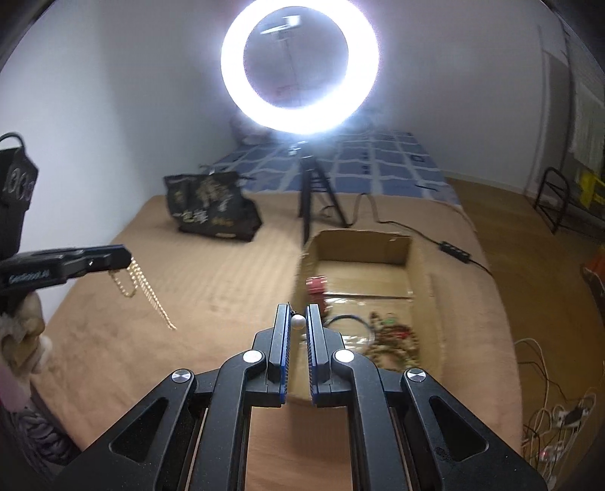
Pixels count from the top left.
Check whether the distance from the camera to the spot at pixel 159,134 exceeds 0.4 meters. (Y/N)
Y

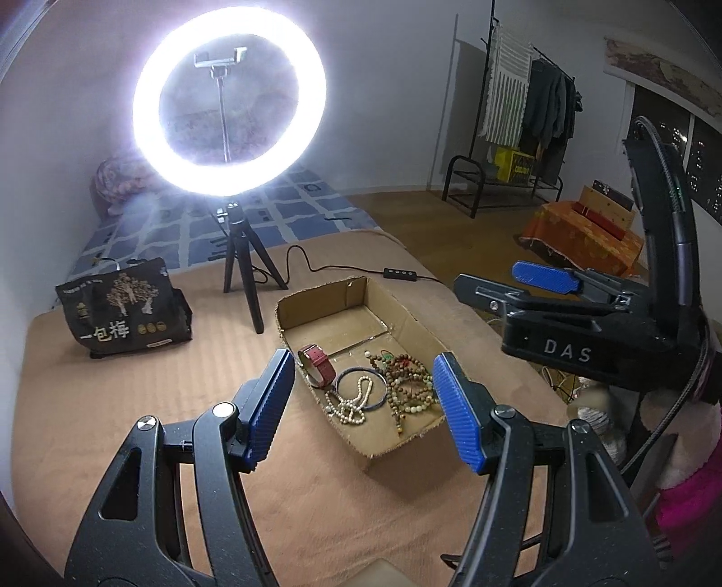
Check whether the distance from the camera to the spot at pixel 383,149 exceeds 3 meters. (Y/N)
N

